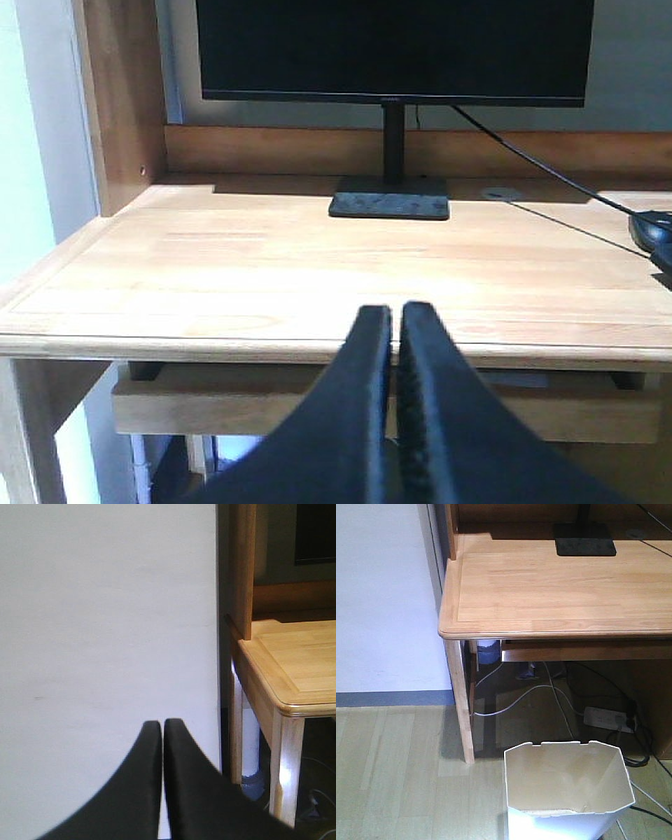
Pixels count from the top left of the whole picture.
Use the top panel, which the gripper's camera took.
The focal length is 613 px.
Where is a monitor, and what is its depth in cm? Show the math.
Location: (397, 3)
Opposite edges: (199, 67), (587, 67)
Apparent span = 587 − 199 = 388 px
Physical span ≈ 53.3 cm
Distance = focal length × physical span / apparent span = 613 × 53.3 / 388 = 84.2 cm
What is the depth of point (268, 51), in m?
0.85
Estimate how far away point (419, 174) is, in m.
1.05
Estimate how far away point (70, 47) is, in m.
0.83
